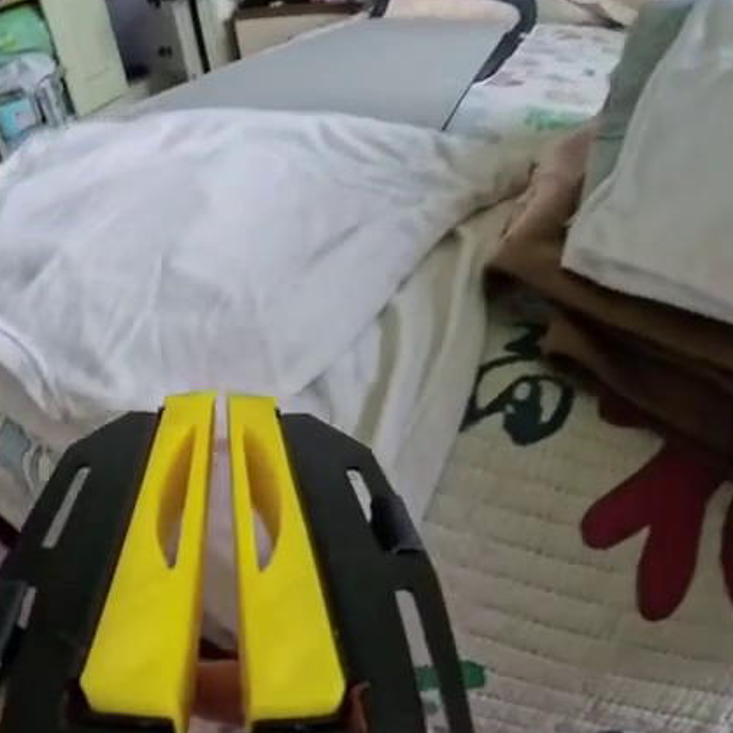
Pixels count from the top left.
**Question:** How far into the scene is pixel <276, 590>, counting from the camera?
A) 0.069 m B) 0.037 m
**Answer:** A) 0.069 m

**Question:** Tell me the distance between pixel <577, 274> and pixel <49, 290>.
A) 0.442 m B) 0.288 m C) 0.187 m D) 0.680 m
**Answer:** B) 0.288 m

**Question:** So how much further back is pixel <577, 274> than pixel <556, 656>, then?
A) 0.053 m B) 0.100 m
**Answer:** A) 0.053 m

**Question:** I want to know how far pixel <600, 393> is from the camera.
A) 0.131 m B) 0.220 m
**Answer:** B) 0.220 m

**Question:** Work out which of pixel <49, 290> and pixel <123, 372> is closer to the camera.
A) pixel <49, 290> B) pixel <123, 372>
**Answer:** B) pixel <123, 372>

